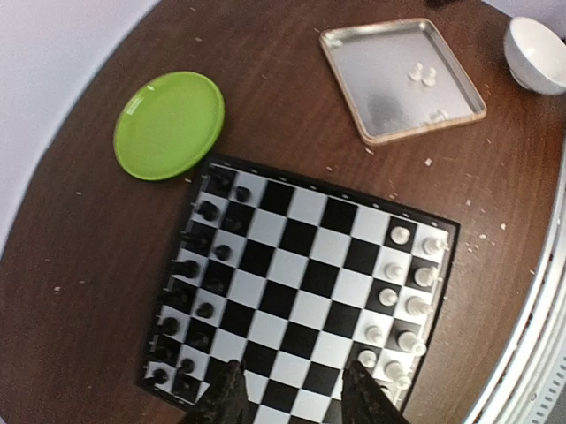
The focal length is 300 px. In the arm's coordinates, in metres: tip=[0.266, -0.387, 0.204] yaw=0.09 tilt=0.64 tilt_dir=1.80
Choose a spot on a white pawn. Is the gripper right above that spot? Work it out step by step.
White pawn: pixel (408, 340)
Where the gripper would land: (313, 317)
Offset right in the image ≈ 0.089 m
Offset up in the image ≈ -0.024 m
Image right, in the arm's axes = (cos(yaw), sin(yaw)) = (cos(0.09), sin(0.09)) = (0.996, 0.090)
Image up, in the arm's axes = (-sin(yaw), cos(yaw)) = (-0.090, 0.996)
Move = offset right × image right + offset up × image up = 0.089 × (0.996, 0.090) + (-0.024) × (-0.090, 0.996) = (0.091, -0.016) m
Target = tip + move = (0.266, -0.387) + (0.091, -0.016) = (0.357, -0.403) m
Length of the move = √(0.091² + (-0.016)²) = 0.092 m
Lined up (within 0.02 m)? 0.092 ≥ 0.02, so no
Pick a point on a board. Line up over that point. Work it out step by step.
Board: pixel (278, 274)
Where the gripper would land: (313, 317)
Offset right in the image ≈ -0.034 m
Offset up in the image ≈ 0.041 m
Image right, in the arm's axes = (cos(yaw), sin(yaw)) = (cos(0.09), sin(0.09)) = (0.996, 0.090)
Image up, in the arm's axes = (-sin(yaw), cos(yaw)) = (-0.090, 0.996)
Move = offset right × image right + offset up × image up = -0.034 × (0.996, 0.090) + 0.041 × (-0.090, 0.996) = (-0.038, 0.038) m
Target = tip + move = (0.266, -0.387) + (-0.038, 0.038) = (0.228, -0.349) m
Length of the move = √((-0.038)² + 0.038²) = 0.054 m
Lined up to begin with (within 0.02 m)? 0.054 ≥ 0.02, so no
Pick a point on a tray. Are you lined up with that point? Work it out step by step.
Tray: pixel (372, 57)
Where the gripper would land: (313, 317)
Offset right in the image ≈ 0.080 m
Offset up in the image ≈ 0.307 m
Image right, in the arm's axes = (cos(yaw), sin(yaw)) = (cos(0.09), sin(0.09)) = (0.996, 0.090)
Image up, in the arm's axes = (-sin(yaw), cos(yaw)) = (-0.090, 0.996)
Move = offset right × image right + offset up × image up = 0.080 × (0.996, 0.090) + 0.307 × (-0.090, 0.996) = (0.052, 0.313) m
Target = tip + move = (0.266, -0.387) + (0.052, 0.313) = (0.318, -0.074) m
Length of the move = √(0.052² + 0.313²) = 0.317 m
Lined up (within 0.02 m)? 0.317 ≥ 0.02, so no
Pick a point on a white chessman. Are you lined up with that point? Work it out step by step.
White chessman: pixel (416, 305)
Where the gripper would land: (313, 317)
Offset right in the image ≈ 0.098 m
Offset up in the image ≈ 0.008 m
Image right, in the arm's axes = (cos(yaw), sin(yaw)) = (cos(0.09), sin(0.09)) = (0.996, 0.090)
Image up, in the arm's axes = (-sin(yaw), cos(yaw)) = (-0.090, 0.996)
Move = offset right × image right + offset up × image up = 0.098 × (0.996, 0.090) + 0.008 × (-0.090, 0.996) = (0.097, 0.017) m
Target = tip + move = (0.266, -0.387) + (0.097, 0.017) = (0.363, -0.370) m
Length of the move = √(0.097² + 0.017²) = 0.098 m
Lined up (within 0.02 m)? 0.098 ≥ 0.02, so no
